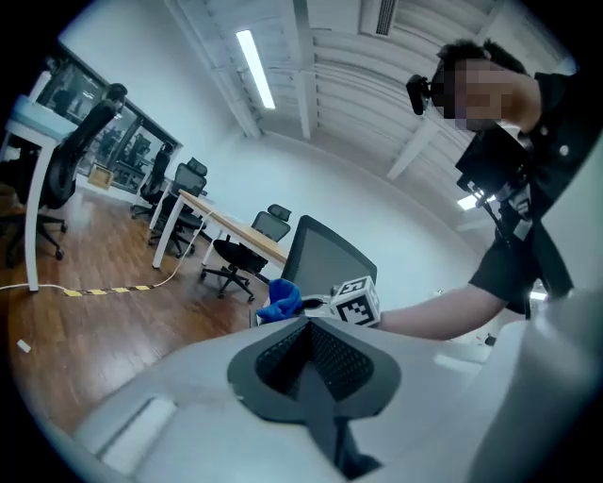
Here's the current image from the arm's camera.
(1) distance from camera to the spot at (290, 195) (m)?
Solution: 2.36 m
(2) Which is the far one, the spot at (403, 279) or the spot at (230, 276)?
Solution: the spot at (403, 279)
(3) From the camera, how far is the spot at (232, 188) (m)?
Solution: 2.48 m
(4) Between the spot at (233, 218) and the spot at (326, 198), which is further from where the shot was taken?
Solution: the spot at (326, 198)
